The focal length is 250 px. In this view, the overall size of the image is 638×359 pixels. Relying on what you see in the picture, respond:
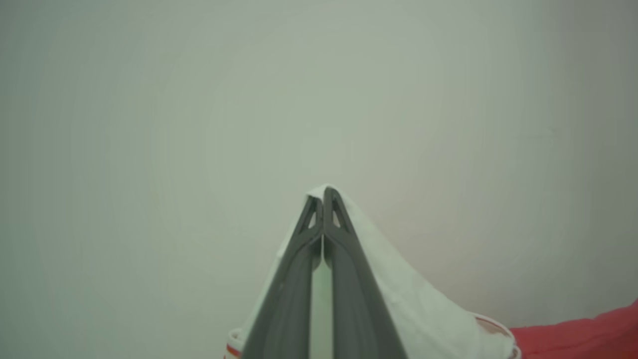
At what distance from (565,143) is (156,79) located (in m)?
0.713

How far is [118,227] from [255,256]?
0.150 meters

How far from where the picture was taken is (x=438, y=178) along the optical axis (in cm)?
42.3

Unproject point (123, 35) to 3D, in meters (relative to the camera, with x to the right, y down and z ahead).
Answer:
(-0.258, -0.179, 0.308)

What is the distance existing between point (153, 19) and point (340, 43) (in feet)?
0.864

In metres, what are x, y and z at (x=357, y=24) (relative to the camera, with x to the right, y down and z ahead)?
(0.060, -0.232, 0.381)

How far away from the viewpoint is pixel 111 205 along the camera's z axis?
27.2 centimetres

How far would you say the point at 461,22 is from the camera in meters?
0.412

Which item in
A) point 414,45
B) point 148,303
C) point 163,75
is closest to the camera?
point 148,303

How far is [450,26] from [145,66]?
0.479 m

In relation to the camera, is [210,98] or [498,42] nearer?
[210,98]

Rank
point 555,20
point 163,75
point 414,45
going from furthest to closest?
point 555,20
point 414,45
point 163,75

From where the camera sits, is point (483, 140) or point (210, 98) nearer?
point (210, 98)

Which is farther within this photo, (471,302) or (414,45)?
(414,45)

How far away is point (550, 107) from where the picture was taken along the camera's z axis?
17.47 inches

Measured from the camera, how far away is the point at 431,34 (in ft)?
1.320

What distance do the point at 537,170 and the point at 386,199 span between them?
29.7 centimetres

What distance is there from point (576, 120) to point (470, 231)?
1.055 ft

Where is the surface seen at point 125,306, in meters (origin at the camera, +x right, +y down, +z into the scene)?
(-0.207, 0.144, 0.250)

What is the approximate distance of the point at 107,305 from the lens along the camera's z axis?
24.6 cm

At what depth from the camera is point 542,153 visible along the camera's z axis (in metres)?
0.444

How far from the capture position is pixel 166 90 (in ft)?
1.071

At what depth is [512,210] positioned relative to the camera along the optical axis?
44.1cm
